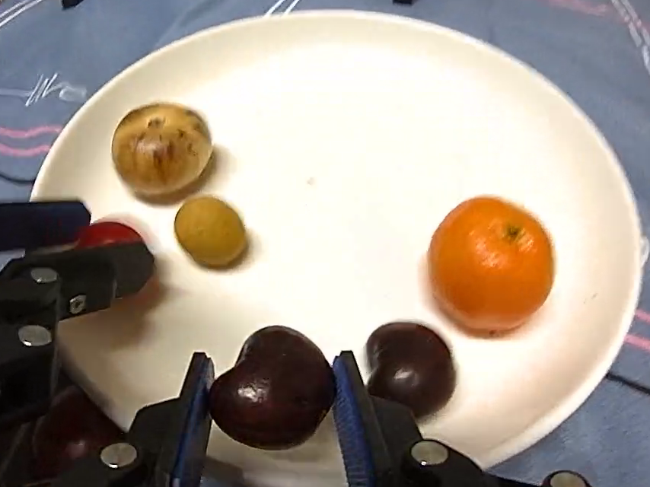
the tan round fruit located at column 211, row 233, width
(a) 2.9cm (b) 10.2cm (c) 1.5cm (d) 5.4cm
a

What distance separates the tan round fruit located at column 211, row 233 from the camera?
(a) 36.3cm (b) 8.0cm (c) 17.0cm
c

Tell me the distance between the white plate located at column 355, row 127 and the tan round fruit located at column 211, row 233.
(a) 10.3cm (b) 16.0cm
a

